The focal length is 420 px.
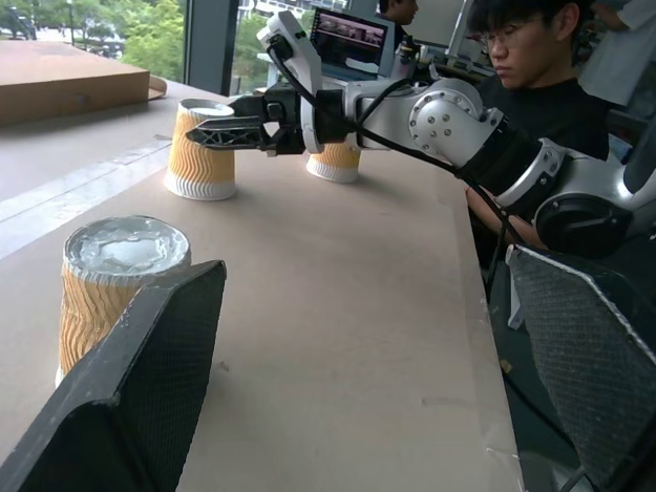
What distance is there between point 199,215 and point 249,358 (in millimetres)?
172

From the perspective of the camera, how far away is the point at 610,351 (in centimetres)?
6.4

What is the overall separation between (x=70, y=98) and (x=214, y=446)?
0.46m

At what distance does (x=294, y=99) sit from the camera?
13.62 inches

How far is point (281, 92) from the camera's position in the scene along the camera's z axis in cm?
34.8

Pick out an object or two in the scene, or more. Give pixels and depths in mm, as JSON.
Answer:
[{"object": "person", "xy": [529, 68], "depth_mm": 833}]

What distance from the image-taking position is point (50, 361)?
0.22 m

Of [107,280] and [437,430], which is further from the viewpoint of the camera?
[437,430]

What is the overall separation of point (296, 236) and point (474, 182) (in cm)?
16.2

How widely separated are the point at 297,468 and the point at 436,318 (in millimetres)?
167

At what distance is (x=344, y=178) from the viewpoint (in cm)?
51.5

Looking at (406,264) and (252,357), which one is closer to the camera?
(252,357)

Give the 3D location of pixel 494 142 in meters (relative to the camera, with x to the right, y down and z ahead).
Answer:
(0.131, -0.081, 0.323)

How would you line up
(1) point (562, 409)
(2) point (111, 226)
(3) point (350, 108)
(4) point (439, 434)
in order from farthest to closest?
(3) point (350, 108), (4) point (439, 434), (2) point (111, 226), (1) point (562, 409)

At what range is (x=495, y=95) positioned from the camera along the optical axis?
0.91 metres

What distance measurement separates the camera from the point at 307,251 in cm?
36.5

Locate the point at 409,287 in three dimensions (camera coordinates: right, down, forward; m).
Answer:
(0.069, 0.036, 0.351)

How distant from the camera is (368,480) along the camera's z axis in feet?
0.66
